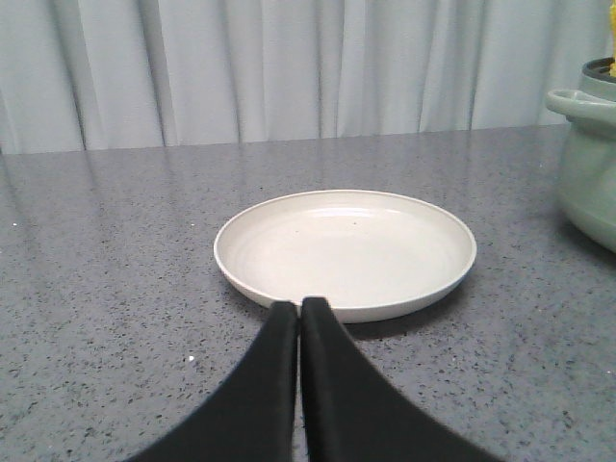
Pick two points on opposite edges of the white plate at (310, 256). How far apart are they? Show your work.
Actual span ~ 18.5 cm
Edges: (215, 256), (474, 256)
Span in pixels = 474 - 215 = 259 px
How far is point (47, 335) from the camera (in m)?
0.32
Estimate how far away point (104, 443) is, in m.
0.24
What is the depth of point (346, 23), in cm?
69.7
